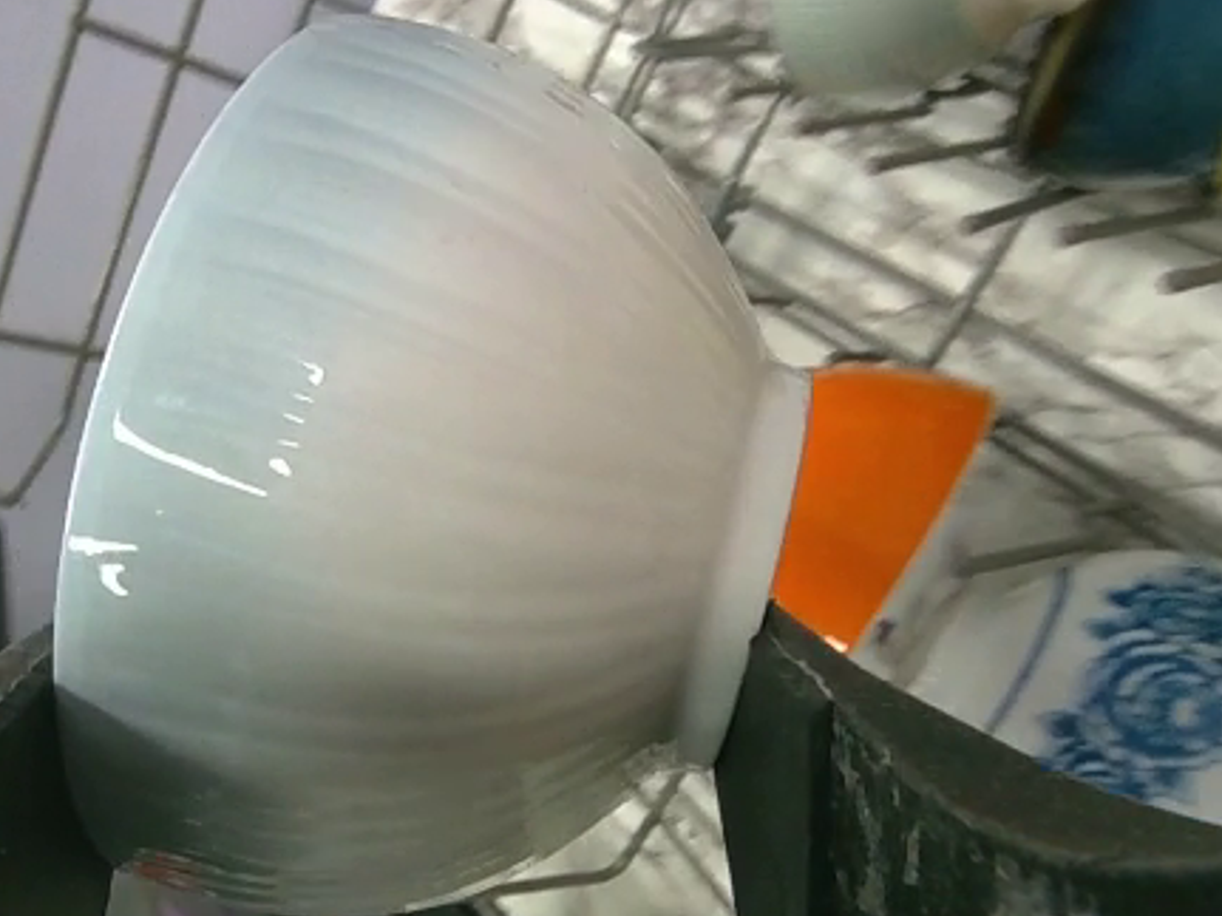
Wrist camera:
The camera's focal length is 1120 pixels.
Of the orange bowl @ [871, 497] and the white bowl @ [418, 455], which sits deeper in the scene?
orange bowl
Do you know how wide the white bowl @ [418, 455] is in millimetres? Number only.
71
